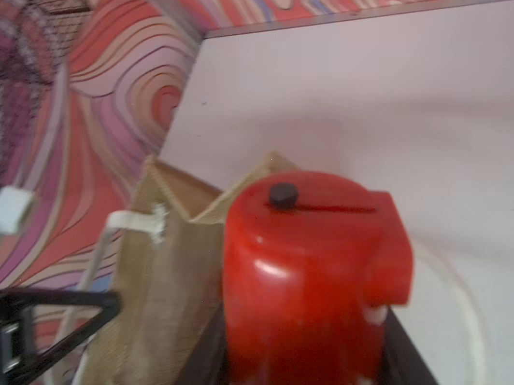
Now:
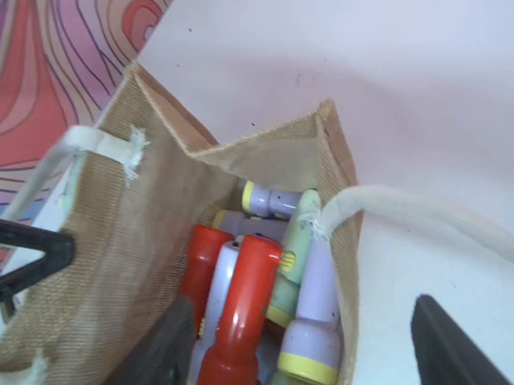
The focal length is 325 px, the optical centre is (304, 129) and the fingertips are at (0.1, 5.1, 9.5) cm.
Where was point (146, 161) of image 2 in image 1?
[168, 227]
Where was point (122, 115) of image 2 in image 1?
[145, 196]
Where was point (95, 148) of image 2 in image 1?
[128, 225]
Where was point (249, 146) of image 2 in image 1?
[228, 198]
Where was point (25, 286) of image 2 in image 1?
[91, 333]
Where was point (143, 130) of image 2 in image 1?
[163, 204]
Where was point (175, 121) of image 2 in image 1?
[182, 195]
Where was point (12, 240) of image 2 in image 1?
[78, 299]
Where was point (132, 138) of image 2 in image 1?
[154, 212]
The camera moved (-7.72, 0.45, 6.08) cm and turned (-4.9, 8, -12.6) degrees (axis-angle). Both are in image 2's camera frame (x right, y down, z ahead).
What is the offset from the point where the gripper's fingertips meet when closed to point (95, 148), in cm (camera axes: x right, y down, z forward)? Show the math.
Match in image 1: (128, 225)
Lens distortion: small
Corrected for the turn = (128, 225) rotated by (4.9, -8, 12.6) degrees = (52, 155)
Parallax in x = 52 - 95 = -43 px
Pixels from centre = 52 - 304 = -252 px
Depth = (focal length * move right - pixels from centre * move ahead) / parallax = (325 * (-7.72) - (-252) * 6.08) / (-43) = (-2509 - (-1532.16)) / (-43) = -976.84 / (-43) = 22.7 cm
Right of the camera = (x - centre x) * depth / focal length = (95 - 304) * 22.7 / 325 = -14.6 cm
Down from the camera = (y - centre y) * depth / focal length = (148 - 129) * 22.7 / 325 = 1.3 cm
From the fingertips = (right, down, depth) - fingertips = (-14.6, 1.3, 22.7) - (0.1, 5.1, 9.5) = (-14.7, -3.8, 13.2) cm
Between the fingers? no
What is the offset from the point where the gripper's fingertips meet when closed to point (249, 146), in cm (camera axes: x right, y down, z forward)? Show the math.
Match in image 1: (228, 198)
Lens distortion: small
Corrected for the turn = (228, 198) rotated by (4.9, -8, 12.6) degrees = (169, 148)
Parallax in x = 169 - 249 = -80 px
Pixels from centre = 169 - 304 = -135 px
Depth = (focal length * move right - pixels from centre * move ahead) / parallax = (325 * (-7.72) - (-135) * 6.08) / (-80) = (-2509 - (-820.8)) / (-80) = -1688.2 / (-80) = 21.1 cm
Right of the camera = (x - centre x) * depth / focal length = (249 - 304) * 21.1 / 325 = -3.6 cm
Down from the camera = (y - centre y) * depth / focal length = (146 - 129) * 21.1 / 325 = 1.1 cm
From the fingertips = (right, down, depth) - fingertips = (-3.6, 1.1, 21.1) - (0.1, 5.1, 9.5) = (-3.7, -4.0, 11.6) cm
Between the fingers? no
